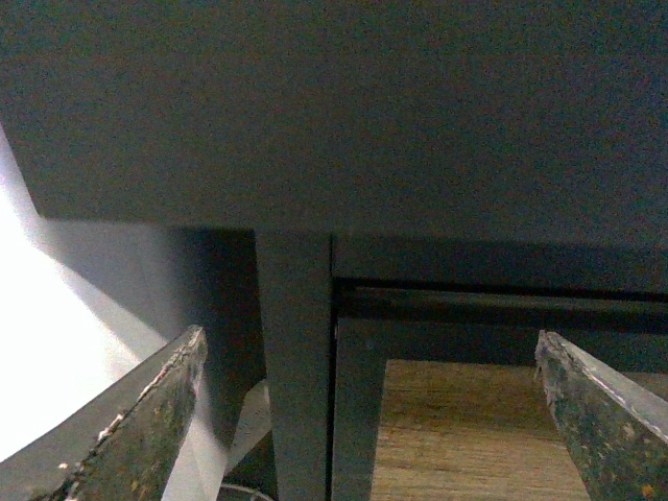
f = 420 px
**What's the spatial distance between the surface at (x=572, y=426) and the surface at (x=607, y=432)? Answer in cm.**
That's roughly 1 centimetre.

**Camera-to-surface at (x=605, y=392) range? Answer in cm.**
It's roughly 8 centimetres from the lens.

**What's the distance from my viewpoint to the surface at (x=614, y=453)? Answer in cm.**
Approximately 8 centimetres.

**How far away does the surface at (x=124, y=398) sit from the point where this was shot? Answer in cm.**
The depth is 7 centimetres.

**How much distance separates the camera from the surface at (x=607, y=432)? Answer in cm.**
I'd estimate 8 centimetres.

**Does the gap between the lens and the surface at (x=623, y=453) exceed 3 centimetres? (yes/no)**
yes

